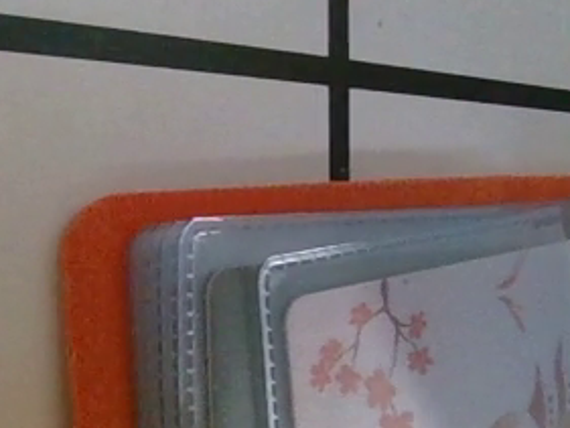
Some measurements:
**How far from the camera would you say the surface at <266, 414> is? Measure in inches. Format: JSON**
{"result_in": 3.7}

**How far from the camera would you say the surface at <408, 149> is? Measure in inches. Format: JSON**
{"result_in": 4.9}

**How far from the camera would you say the surface at <364, 309> is? Measure in inches. Format: JSON**
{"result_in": 4.1}

**How far from the camera would you say the surface at <457, 23> is? Measure in inches. Format: JSON**
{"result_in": 5.2}

**How far from the camera would you say the surface at <272, 274> is? Measure in inches. Format: JSON**
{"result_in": 3.8}

**How far from the camera would you say the surface at <209, 329> is? Measure in inches. Format: JSON**
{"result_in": 3.6}

**Q: distance between the surface at <457, 23> and the surface at <272, 274>? Measure in inches. Format: JSON**
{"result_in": 2.3}

**7 inches — is the surface at <479, 90> closer than that to the camera? Format: JSON**
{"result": true}

